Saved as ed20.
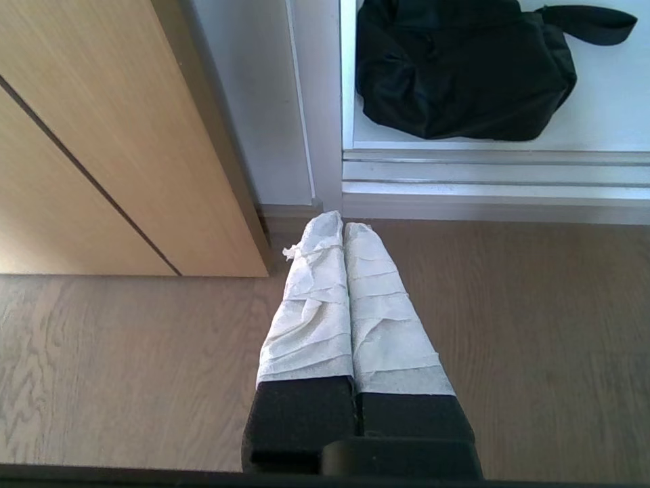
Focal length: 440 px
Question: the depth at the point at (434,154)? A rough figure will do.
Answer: Roughly 79 cm from the viewpoint.

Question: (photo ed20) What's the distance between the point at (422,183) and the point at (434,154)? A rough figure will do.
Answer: That's roughly 6 cm.

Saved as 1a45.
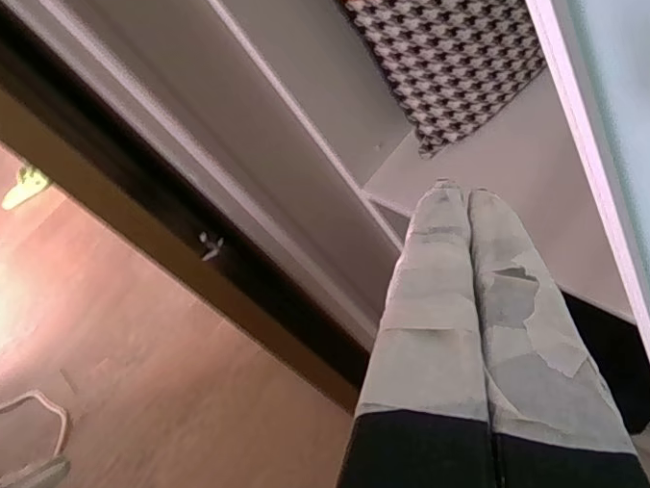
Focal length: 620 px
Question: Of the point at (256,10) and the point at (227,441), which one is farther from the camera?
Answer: The point at (227,441) lies farther out.

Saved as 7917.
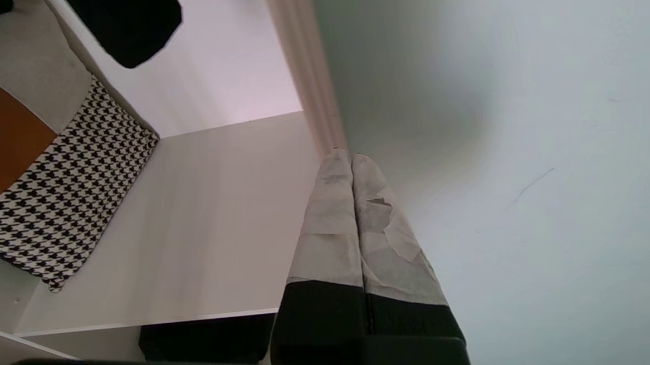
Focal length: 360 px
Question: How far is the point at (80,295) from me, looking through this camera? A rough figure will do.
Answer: 66 cm from the camera.

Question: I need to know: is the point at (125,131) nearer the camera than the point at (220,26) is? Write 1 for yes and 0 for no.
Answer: 0

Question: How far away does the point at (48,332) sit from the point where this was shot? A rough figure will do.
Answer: The camera is 61 cm from the point at (48,332).

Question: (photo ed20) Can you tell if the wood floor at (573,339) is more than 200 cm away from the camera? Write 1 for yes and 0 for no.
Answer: 0

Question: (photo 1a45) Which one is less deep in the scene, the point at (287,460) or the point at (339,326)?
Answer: The point at (339,326) is nearer the lens.

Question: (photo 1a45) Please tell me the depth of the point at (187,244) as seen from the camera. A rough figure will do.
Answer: Around 89 cm.

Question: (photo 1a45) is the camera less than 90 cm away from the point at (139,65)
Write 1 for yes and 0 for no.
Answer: 1

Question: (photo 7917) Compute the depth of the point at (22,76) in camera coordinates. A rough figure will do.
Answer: The camera is 58 cm from the point at (22,76).

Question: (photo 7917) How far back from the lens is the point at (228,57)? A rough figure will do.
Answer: Its depth is about 73 cm.

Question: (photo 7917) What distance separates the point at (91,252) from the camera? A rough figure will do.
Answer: Somewhere near 71 cm.

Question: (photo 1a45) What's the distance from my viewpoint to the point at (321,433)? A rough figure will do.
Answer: 127 cm from the camera.

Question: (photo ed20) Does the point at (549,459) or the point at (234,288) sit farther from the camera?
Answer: The point at (234,288) is the more distant one.

